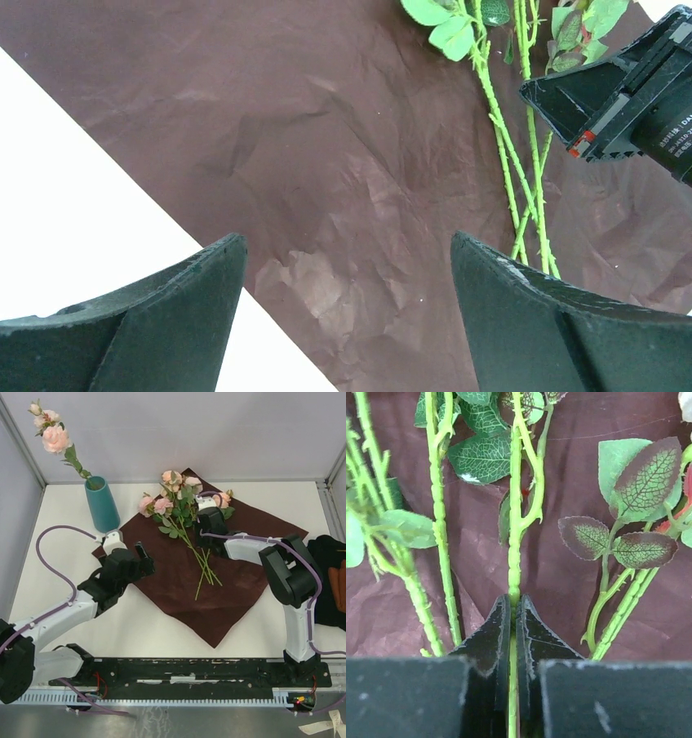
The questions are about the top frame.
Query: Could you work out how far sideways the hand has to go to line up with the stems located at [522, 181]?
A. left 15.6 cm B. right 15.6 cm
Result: B. right 15.6 cm
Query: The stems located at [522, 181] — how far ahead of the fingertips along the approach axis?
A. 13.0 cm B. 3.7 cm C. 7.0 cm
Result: A. 13.0 cm
